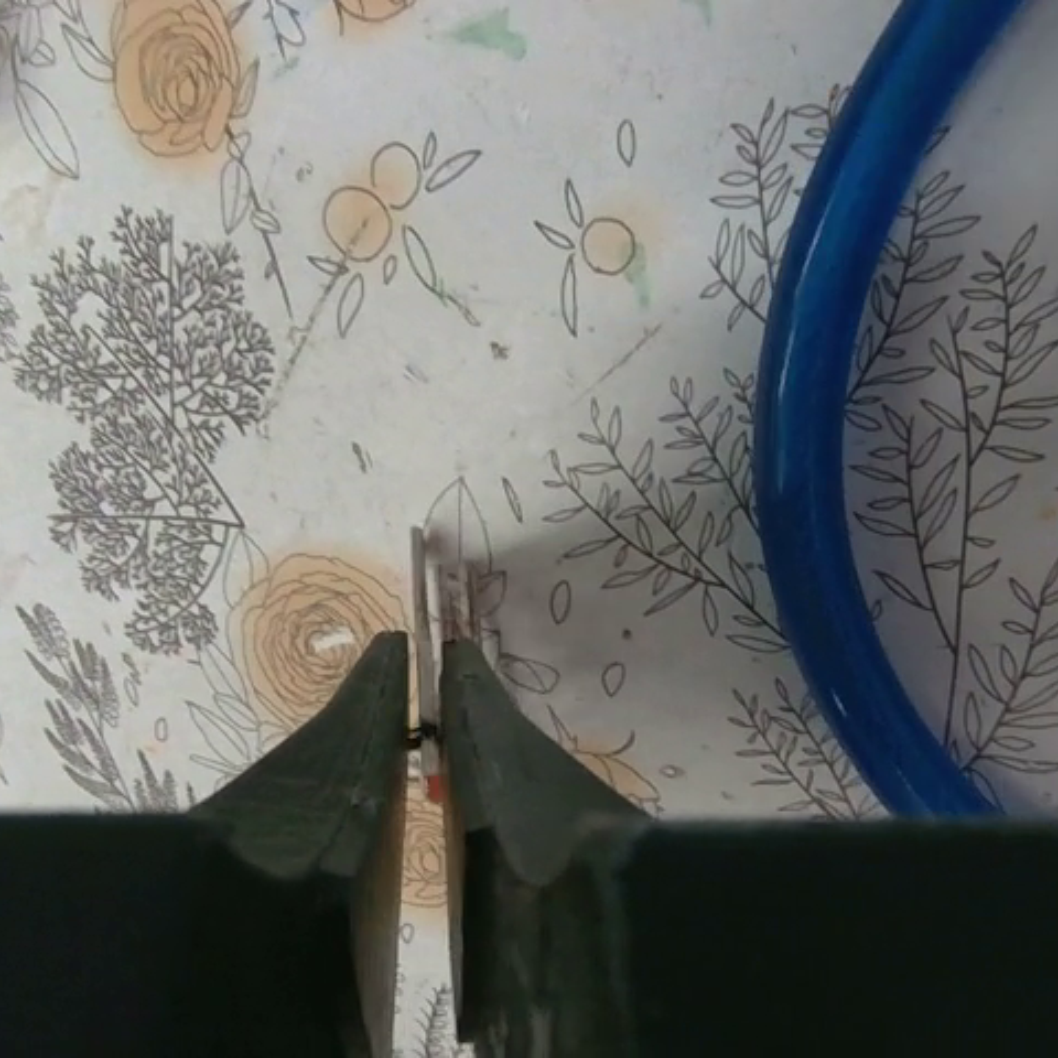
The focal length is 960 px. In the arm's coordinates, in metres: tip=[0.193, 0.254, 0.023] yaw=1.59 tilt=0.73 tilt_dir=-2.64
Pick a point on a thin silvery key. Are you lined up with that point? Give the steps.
Thin silvery key: pixel (424, 618)
Going straight down, the gripper lands at: (436, 647)
Gap right in the image ~ -0.007 m
Gap up in the image ~ 0.001 m
Image right, in the arm's axes = (cos(yaw), sin(yaw)) = (cos(1.59), sin(1.59)) = (-0.019, 1.000)
Image up, in the arm's axes = (-sin(yaw), cos(yaw)) = (-1.000, -0.019)
Move = gap right * image right + gap up * image up = -0.007 * (-0.019, 1.000) + 0.001 * (-1.000, -0.019) = (-0.001, -0.007) m
Target = tip + move = (0.193, 0.254) + (-0.001, -0.007) = (0.192, 0.247) m
Length of the move = sqrt((-0.001)**2 + (-0.007)**2) = 0.007 m
Lined up (within 0.02 m)? 0.007 < 0.02, so yes
